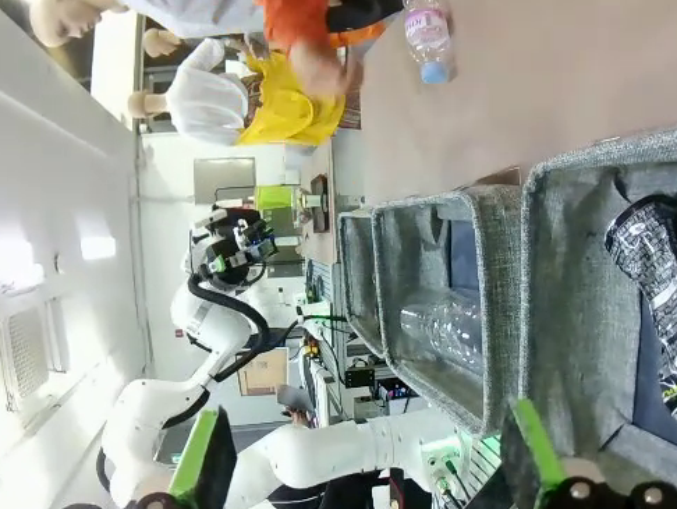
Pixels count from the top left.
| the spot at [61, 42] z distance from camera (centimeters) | 118 |
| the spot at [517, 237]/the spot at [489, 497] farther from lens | spot at [489, 497] |
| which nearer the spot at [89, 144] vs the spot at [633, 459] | spot at [633, 459] |
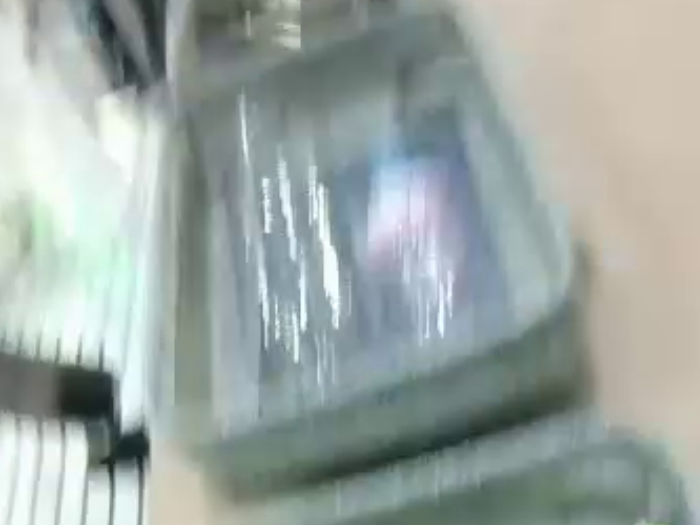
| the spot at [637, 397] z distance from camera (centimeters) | 37 |
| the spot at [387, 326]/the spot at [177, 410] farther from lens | spot at [387, 326] |
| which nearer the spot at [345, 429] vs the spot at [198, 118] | spot at [345, 429] |
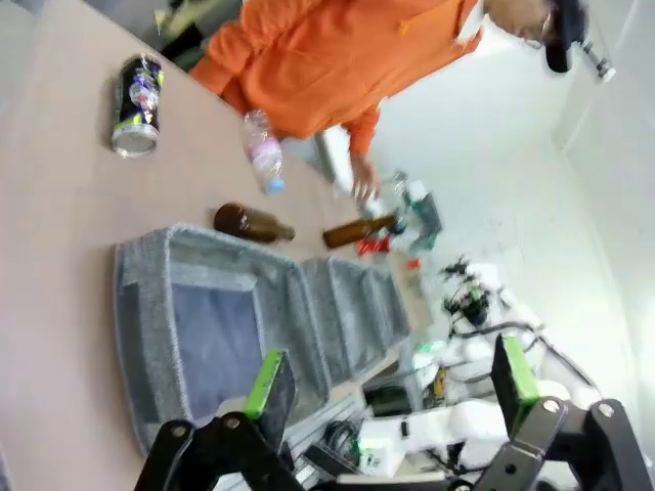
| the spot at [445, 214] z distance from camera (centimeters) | 365 |
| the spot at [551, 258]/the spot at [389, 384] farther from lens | spot at [551, 258] |
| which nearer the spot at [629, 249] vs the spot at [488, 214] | spot at [629, 249] |
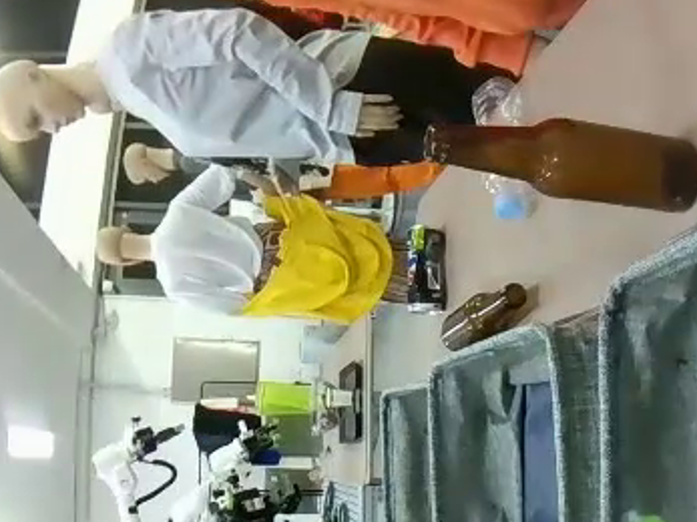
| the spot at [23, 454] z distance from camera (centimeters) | 382 |
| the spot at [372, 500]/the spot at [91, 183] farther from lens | spot at [91, 183] |
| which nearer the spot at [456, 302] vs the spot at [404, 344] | spot at [456, 302] |
